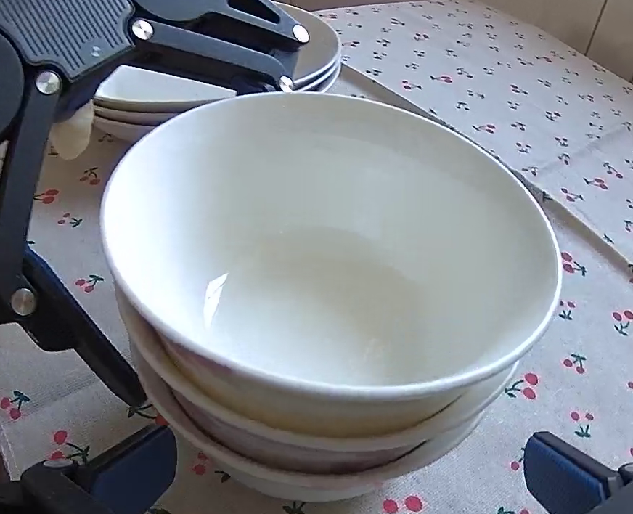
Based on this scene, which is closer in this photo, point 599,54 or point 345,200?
point 345,200

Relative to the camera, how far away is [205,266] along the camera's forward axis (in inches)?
5.67

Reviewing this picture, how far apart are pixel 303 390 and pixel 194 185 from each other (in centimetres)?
7.5

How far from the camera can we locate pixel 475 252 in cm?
14.3

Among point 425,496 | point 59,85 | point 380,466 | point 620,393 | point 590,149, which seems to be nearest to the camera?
point 380,466

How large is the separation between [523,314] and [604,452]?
0.106 meters

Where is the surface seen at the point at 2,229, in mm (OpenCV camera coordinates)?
(-82, -9, 125)

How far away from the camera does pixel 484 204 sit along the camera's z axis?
0.143m

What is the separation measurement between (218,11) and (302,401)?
0.481 ft

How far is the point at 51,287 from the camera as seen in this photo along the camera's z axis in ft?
0.438

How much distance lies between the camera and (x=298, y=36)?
206 mm

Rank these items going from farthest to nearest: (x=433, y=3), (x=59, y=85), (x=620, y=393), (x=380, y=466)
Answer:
(x=433, y=3) → (x=620, y=393) → (x=59, y=85) → (x=380, y=466)

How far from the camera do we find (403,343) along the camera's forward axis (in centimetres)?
14.5

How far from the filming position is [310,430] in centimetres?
10.1

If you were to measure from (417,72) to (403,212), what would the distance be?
28.8 centimetres

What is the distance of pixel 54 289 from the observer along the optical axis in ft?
0.440

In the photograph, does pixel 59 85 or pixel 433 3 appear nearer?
pixel 59 85

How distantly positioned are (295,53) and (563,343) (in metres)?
0.169

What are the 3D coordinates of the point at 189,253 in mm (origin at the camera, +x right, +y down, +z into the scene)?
(-33, -1, 140)

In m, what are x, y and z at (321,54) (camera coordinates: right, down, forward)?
(0.002, -0.130, 0.330)

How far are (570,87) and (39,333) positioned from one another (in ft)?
1.510

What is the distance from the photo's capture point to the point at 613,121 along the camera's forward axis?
0.397 metres
